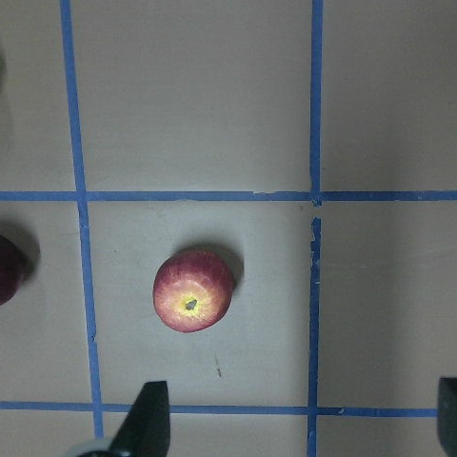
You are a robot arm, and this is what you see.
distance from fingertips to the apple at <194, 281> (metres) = 0.249
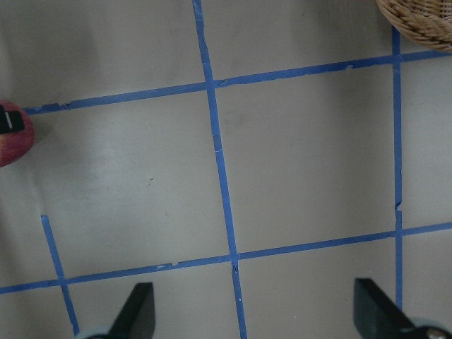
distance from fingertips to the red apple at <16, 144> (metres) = 0.326
